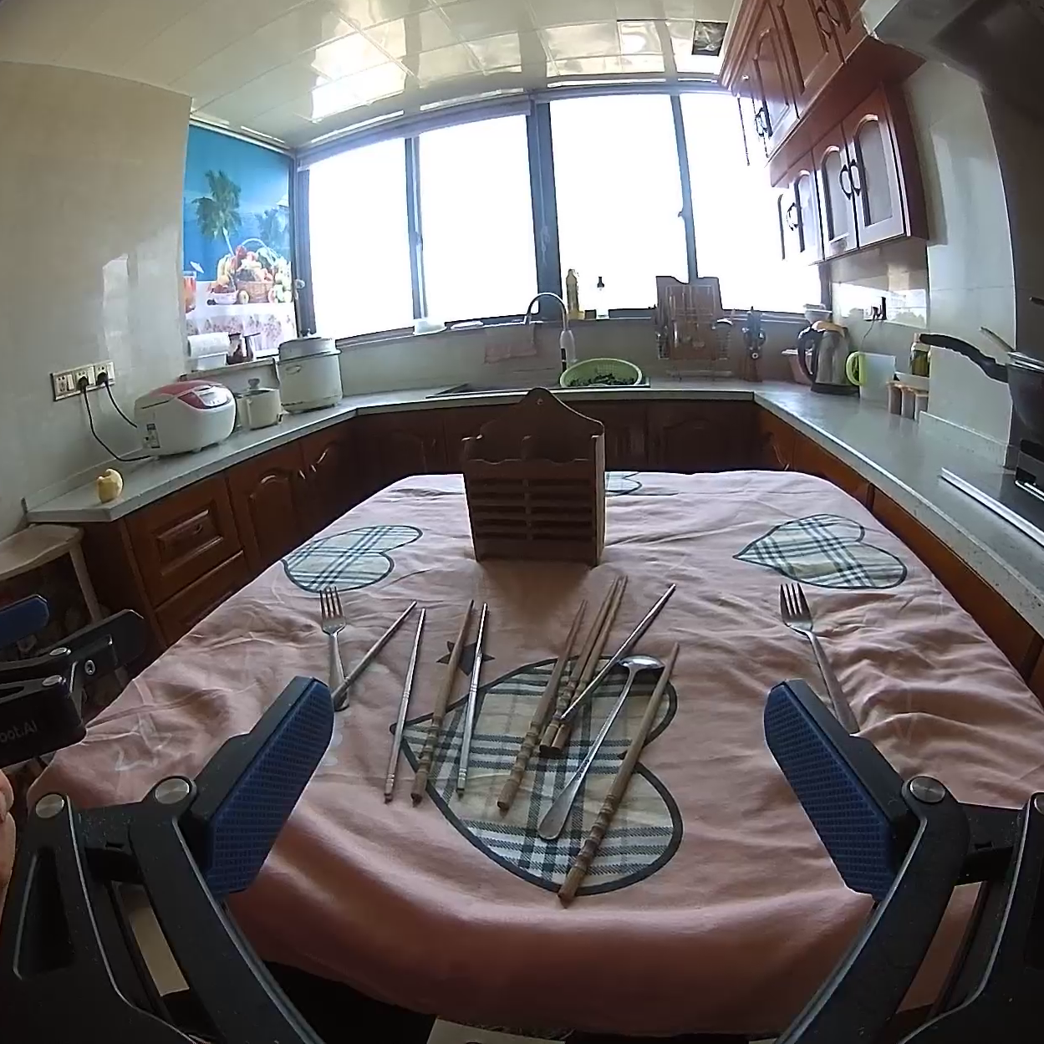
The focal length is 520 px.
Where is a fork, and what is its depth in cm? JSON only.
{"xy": [333, 635], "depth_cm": 42.0}
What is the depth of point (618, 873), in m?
0.205
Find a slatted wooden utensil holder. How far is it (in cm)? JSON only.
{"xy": [535, 497], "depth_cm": 51.8}
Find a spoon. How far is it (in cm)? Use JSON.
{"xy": [555, 822], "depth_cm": 24.0}
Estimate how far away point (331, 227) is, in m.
2.074
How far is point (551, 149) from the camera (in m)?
1.809
